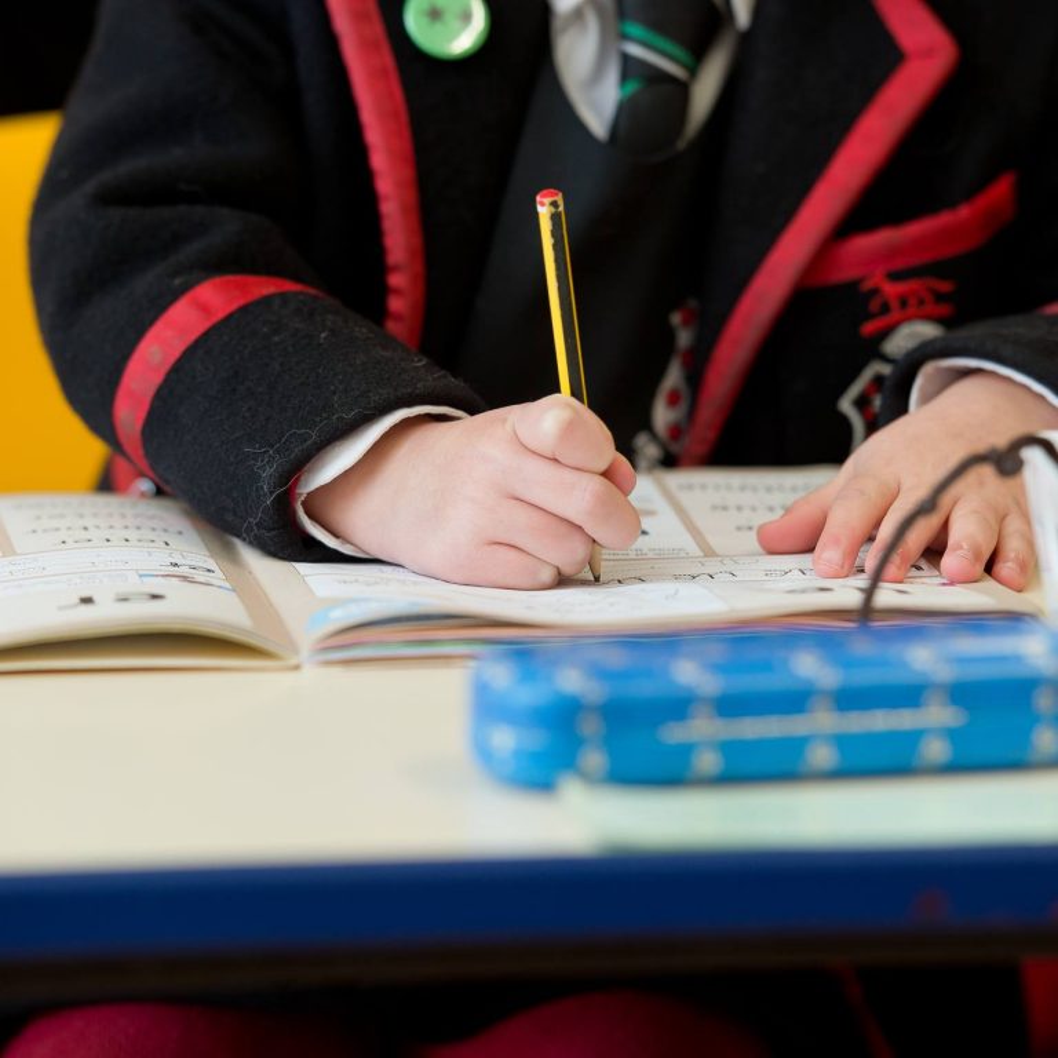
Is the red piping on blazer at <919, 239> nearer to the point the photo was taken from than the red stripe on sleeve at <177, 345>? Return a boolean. false
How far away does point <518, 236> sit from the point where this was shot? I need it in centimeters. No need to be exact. Approximately 87 centimeters.
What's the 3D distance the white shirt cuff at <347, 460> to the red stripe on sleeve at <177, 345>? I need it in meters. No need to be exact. ~0.09 meters
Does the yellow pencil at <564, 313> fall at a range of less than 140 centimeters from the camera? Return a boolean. true
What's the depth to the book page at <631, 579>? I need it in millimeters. Estimated at 646 millimeters.
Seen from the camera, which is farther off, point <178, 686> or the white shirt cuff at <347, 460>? It's the white shirt cuff at <347, 460>.
